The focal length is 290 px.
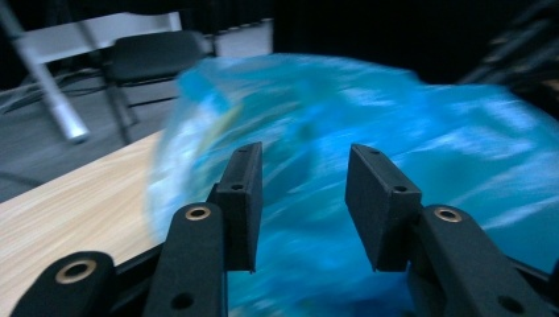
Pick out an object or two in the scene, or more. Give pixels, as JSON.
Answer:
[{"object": "blurred bag", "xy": [427, 132]}]

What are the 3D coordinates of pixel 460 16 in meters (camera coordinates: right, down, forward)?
(0.649, -0.509, 1.017)

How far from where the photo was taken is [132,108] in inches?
61.93

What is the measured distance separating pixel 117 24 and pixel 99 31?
0.341 ft

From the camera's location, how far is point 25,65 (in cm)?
166.1

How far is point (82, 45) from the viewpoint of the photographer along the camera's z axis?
1.499 metres

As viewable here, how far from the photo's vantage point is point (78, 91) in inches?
67.19

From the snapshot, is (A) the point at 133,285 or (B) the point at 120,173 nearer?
(A) the point at 133,285

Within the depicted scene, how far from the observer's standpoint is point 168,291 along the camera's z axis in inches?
1.88

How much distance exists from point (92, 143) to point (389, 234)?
161.4cm

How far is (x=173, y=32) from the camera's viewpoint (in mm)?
1276

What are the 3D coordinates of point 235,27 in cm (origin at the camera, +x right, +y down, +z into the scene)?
(-37.5, -111.5, 241.8)

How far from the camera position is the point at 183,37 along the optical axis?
1241mm

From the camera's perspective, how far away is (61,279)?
50 millimetres

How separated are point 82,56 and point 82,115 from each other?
51.6cm

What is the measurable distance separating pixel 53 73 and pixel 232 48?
1181 mm

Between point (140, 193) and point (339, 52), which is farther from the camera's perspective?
point (339, 52)

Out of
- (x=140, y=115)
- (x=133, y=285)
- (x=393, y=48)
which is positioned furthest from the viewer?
(x=140, y=115)
